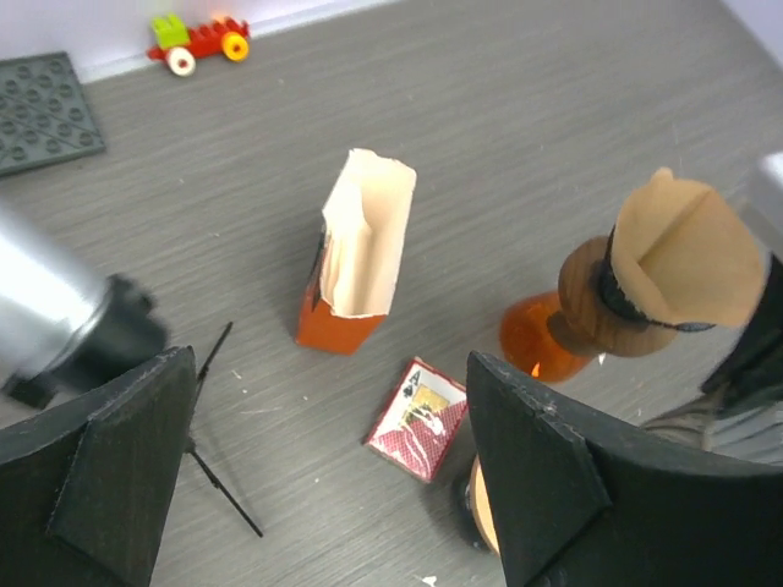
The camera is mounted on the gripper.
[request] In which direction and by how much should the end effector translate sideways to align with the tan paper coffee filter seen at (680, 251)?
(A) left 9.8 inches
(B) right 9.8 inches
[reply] (B) right 9.8 inches
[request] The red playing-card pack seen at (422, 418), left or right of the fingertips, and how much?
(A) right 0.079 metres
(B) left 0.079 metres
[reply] (A) right 0.079 metres
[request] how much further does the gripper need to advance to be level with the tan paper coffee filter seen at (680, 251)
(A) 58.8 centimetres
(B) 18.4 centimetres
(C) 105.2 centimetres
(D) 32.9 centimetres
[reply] (B) 18.4 centimetres
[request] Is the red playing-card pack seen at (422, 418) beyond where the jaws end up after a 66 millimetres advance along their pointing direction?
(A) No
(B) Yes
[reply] (B) Yes
